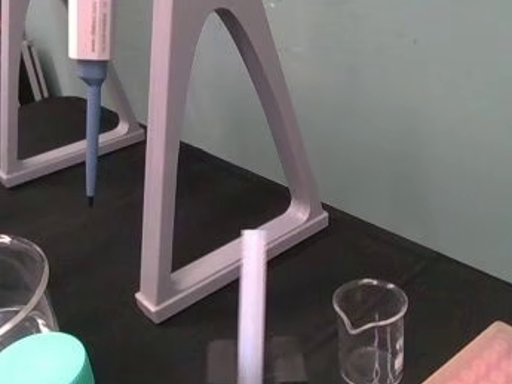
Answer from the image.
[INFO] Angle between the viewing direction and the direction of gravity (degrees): 60 deg
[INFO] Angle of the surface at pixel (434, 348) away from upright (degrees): 90 deg
